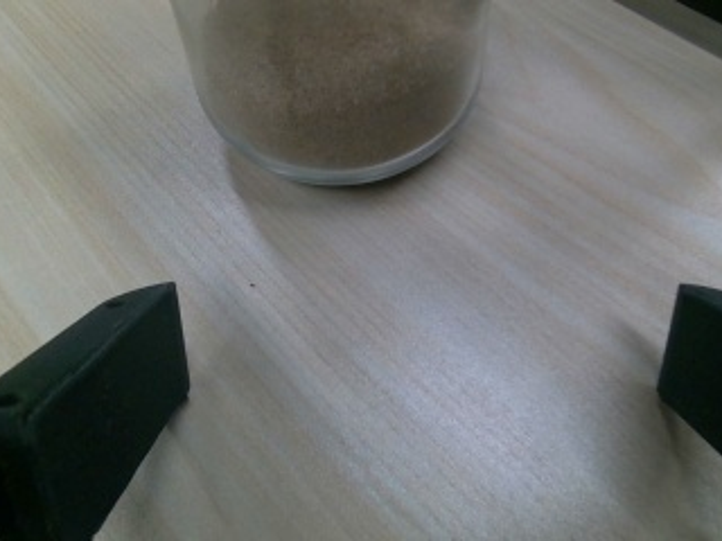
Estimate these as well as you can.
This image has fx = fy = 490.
pixel x=395, y=499 vs pixel x=19, y=515 farther	pixel x=395, y=499
pixel x=71, y=264 camera distance	15.3 cm
pixel x=675, y=307 depth from viewpoint	9.0 cm
camera range to pixel x=594, y=215	15.5 cm
pixel x=395, y=499 ↔ pixel x=71, y=264 distance	11.8 cm
Euclidean pixel x=675, y=307–pixel x=19, y=515	10.8 cm
pixel x=319, y=176 depth (from camera)	14.8 cm
